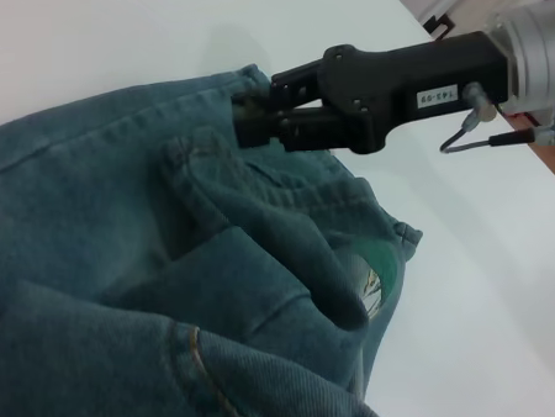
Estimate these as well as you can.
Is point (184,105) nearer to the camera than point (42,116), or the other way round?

point (42,116)

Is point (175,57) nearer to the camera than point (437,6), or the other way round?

point (175,57)

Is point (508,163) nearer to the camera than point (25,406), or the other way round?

point (25,406)

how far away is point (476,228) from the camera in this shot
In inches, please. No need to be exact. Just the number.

24

